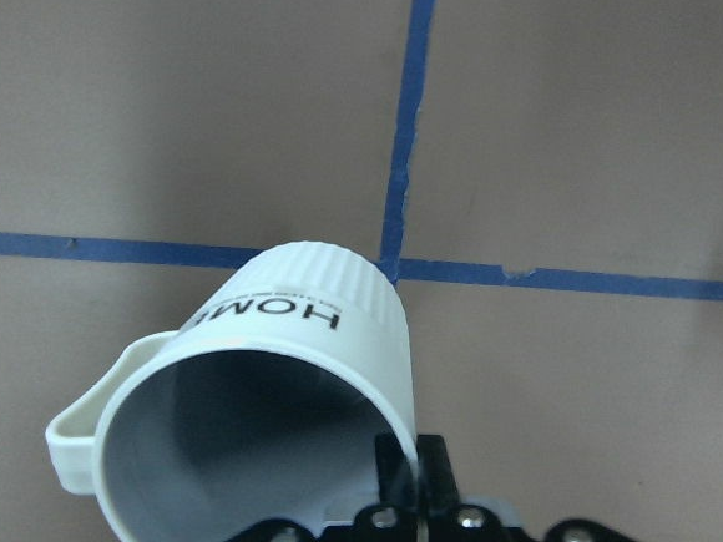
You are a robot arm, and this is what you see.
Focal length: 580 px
the depth at the point at (593, 246) (mm)? Answer in JSON.
=> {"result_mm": 274}
What's the camera depth reading for the point at (152, 491) (mm)? Answer in JSON.
=> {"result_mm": 167}
the depth at the point at (694, 379) (mm)? Answer in JSON.
=> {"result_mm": 298}
what is distance of the point at (136, 247) to the camera
Use mm. Answer in JSON.
=> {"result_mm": 254}
